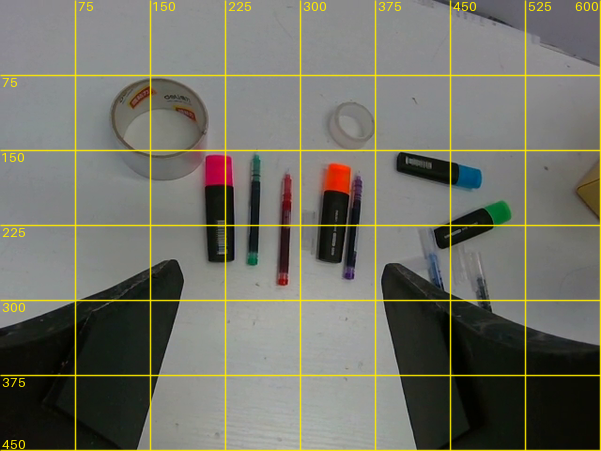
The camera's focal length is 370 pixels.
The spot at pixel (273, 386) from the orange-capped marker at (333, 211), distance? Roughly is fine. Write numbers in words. Eighteen centimetres.
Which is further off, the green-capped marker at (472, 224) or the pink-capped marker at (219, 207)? The green-capped marker.
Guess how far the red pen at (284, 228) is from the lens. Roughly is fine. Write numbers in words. Thirty-seven centimetres.
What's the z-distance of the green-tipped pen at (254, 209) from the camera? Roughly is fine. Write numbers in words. Thirty-six centimetres.
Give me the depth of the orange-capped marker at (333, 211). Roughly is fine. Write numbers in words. Thirty-eight centimetres.
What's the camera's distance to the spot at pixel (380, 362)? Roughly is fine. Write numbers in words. Thirty-six centimetres.
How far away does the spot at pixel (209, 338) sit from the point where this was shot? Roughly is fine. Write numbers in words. Thirty-three centimetres.
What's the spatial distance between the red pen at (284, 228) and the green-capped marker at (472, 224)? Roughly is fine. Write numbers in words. Twenty-two centimetres.
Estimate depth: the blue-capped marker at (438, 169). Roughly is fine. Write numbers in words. Forty-three centimetres.
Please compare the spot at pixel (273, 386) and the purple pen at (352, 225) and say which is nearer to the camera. The spot at pixel (273, 386).
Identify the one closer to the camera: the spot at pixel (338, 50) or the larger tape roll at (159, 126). The larger tape roll at (159, 126).
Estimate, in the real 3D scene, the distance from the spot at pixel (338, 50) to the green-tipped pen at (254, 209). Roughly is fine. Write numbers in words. Twenty-four centimetres.
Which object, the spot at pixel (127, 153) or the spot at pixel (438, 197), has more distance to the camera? The spot at pixel (438, 197).
